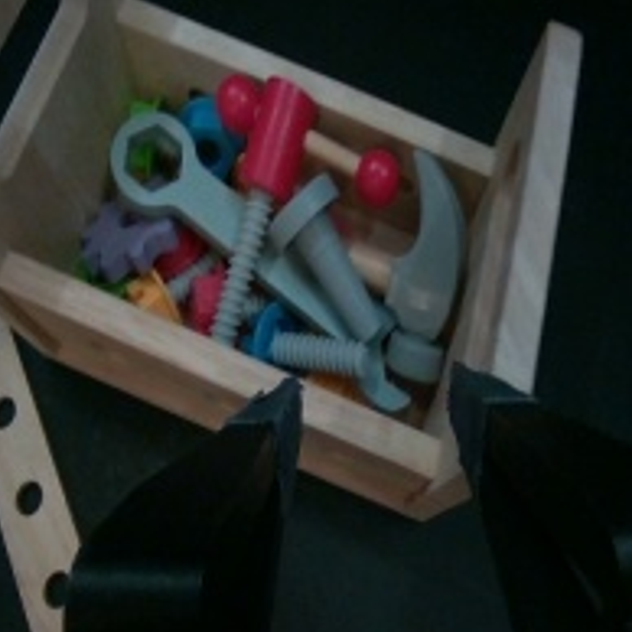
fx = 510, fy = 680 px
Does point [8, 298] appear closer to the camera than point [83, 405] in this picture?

Yes

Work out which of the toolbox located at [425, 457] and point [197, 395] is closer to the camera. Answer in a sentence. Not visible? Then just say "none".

Of the toolbox located at [425, 457] and point [197, 395], the one in front from the camera's view is the toolbox located at [425, 457].

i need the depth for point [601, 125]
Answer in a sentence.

The picture puts point [601, 125] at a depth of 30.8 centimeters.

